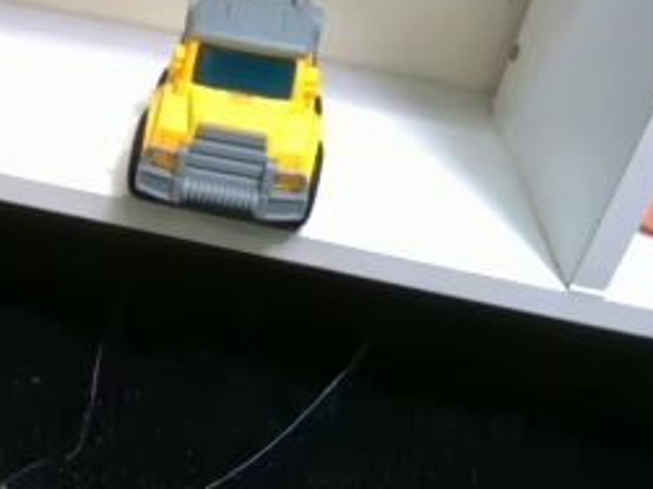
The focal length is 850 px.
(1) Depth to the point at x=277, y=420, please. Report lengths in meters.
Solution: 0.355 meters
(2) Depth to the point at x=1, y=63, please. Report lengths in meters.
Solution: 0.377 meters
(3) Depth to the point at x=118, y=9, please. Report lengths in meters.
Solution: 0.456 meters
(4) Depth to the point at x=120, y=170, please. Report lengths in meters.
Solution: 0.312 meters
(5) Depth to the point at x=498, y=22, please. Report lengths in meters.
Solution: 0.463 meters
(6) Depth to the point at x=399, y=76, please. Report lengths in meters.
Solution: 0.471 meters
